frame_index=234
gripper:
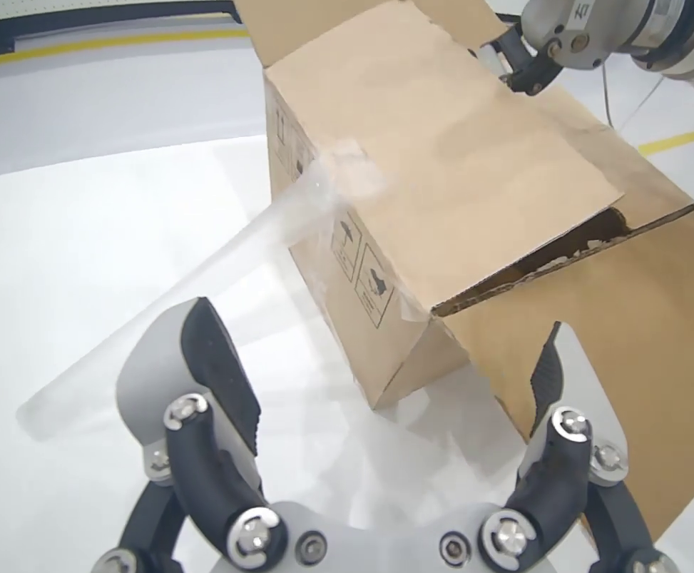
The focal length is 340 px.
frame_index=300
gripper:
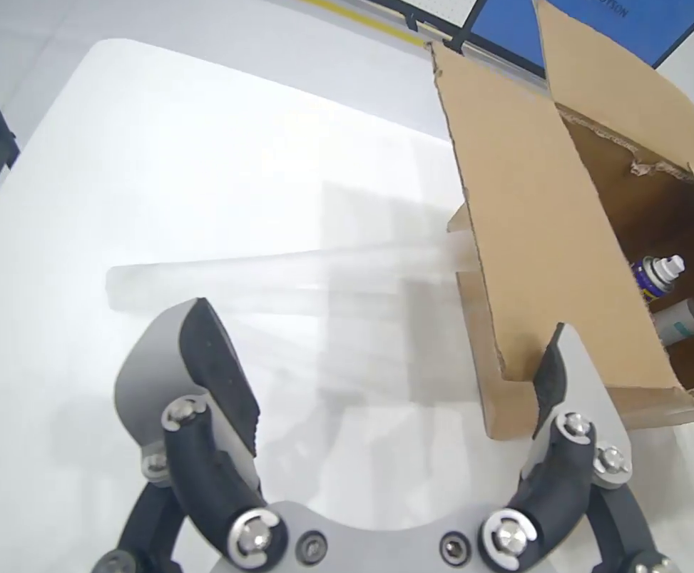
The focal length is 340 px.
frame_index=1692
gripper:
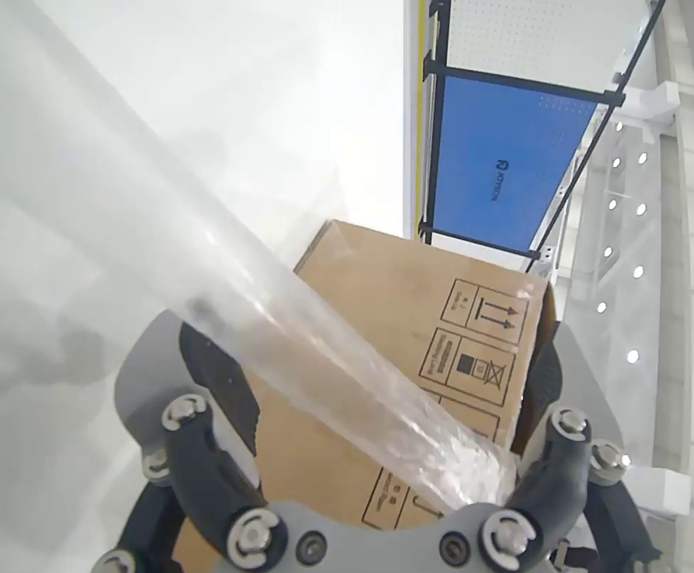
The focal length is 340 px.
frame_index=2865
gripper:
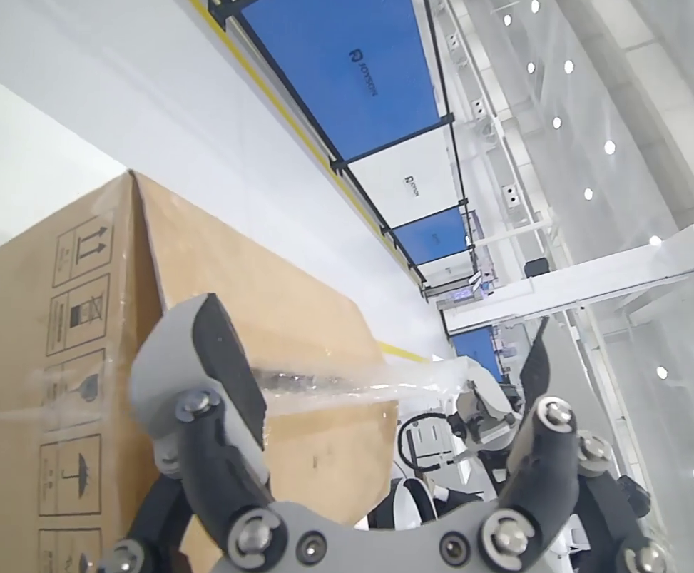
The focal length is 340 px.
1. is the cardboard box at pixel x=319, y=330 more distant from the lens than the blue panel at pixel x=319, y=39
no
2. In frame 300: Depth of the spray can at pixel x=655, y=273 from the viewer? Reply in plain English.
Close to 0.30 meters.
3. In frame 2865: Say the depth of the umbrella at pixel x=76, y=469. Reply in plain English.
0.15 meters, roughly.
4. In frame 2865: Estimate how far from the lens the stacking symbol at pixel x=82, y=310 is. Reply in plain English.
I'd estimate 0.18 meters.
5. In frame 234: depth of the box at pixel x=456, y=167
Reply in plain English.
The box at pixel x=456, y=167 sits about 0.20 meters away.
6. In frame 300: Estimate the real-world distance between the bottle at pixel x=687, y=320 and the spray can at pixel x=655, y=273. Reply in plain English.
It's about 0.07 meters.
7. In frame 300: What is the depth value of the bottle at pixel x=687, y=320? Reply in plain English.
Estimated at 0.31 meters.
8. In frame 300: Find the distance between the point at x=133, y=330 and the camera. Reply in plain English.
Looks like 0.24 meters.
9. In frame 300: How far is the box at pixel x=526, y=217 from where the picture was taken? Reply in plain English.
Its depth is about 0.17 meters.
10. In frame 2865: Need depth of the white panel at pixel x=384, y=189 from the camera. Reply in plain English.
Its depth is about 3.82 meters.
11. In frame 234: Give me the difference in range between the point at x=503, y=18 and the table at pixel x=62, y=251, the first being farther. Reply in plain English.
Around 2.50 meters deeper.
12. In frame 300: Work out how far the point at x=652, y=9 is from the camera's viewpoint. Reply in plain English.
Close to 1.93 meters.
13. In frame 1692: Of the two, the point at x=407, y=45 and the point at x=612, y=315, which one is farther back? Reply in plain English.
That's the point at x=612, y=315.
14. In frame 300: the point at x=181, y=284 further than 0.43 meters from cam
no
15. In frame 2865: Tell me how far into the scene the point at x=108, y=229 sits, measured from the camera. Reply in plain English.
Approximately 0.19 meters.
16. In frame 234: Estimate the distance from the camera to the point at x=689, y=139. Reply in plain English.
Close to 2.41 meters.
